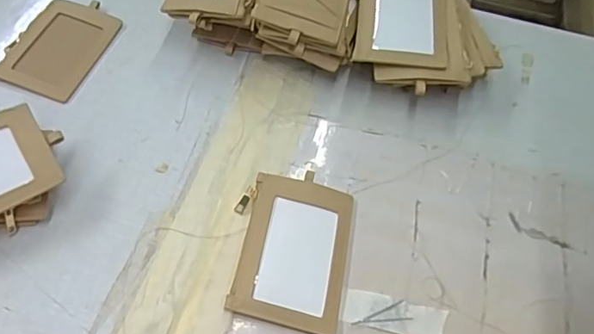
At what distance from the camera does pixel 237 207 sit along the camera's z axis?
399 mm

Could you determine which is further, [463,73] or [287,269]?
[463,73]

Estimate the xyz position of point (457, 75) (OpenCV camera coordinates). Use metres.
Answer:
(0.125, -0.073, 0.452)

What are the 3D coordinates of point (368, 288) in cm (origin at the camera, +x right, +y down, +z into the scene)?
(4.7, 8.4, 38.3)

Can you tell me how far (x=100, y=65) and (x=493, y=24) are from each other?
1.266 ft

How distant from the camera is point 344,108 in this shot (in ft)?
1.55

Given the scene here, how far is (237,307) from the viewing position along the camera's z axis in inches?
13.97

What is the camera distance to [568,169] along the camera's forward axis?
462 mm

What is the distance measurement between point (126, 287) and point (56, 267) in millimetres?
52

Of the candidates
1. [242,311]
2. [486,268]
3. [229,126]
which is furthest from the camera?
[229,126]

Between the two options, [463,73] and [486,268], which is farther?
[463,73]

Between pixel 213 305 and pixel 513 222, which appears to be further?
pixel 513 222

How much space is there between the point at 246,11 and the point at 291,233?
187 millimetres

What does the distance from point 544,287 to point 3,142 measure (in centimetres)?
39.1

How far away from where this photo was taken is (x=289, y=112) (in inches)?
18.13

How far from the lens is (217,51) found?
488mm

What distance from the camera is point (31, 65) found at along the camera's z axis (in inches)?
17.30

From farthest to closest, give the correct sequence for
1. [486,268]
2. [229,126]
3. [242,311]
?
[229,126]
[486,268]
[242,311]

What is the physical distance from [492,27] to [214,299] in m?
0.39

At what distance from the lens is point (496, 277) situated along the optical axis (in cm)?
40.1

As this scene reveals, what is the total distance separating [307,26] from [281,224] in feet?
0.55

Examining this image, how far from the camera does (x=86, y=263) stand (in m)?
0.36

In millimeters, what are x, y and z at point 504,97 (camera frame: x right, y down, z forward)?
(178, -61, 504)
